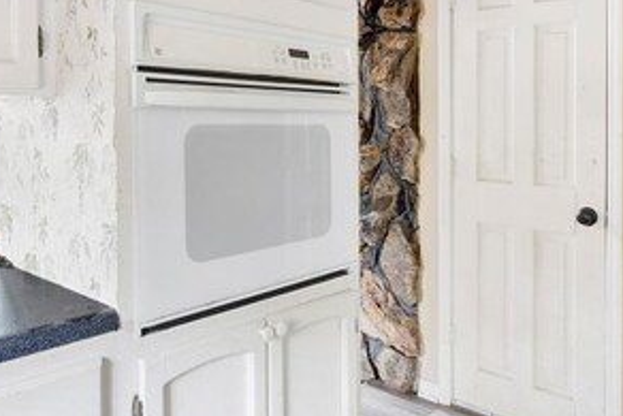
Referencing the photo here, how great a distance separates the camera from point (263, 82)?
147 cm

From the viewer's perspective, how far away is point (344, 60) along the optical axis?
1.71 meters

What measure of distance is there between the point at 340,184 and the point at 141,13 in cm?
80

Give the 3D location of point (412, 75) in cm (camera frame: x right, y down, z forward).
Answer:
(48, -65, 284)

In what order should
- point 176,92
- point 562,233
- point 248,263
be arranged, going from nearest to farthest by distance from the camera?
point 176,92 → point 248,263 → point 562,233

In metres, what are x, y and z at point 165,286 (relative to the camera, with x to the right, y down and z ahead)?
(-0.33, 0.17, 1.33)

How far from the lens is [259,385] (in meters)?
1.56

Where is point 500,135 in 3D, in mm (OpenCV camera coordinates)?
(802, -322, 2579)

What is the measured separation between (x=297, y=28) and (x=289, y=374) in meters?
0.94

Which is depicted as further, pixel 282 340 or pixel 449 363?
pixel 449 363

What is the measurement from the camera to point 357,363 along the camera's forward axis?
74.9 inches

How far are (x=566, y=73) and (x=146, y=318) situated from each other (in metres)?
1.90

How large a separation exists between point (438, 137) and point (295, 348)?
1428 millimetres

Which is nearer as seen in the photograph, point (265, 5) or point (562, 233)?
point (265, 5)

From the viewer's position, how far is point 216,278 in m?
1.43

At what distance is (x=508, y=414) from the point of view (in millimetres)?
2723

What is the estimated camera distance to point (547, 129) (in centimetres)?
246

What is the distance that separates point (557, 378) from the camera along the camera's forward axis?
257 centimetres

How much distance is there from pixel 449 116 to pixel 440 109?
49mm

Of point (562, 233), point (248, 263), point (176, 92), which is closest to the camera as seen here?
point (176, 92)

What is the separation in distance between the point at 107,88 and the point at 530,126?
72.5 inches

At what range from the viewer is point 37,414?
46.0 inches
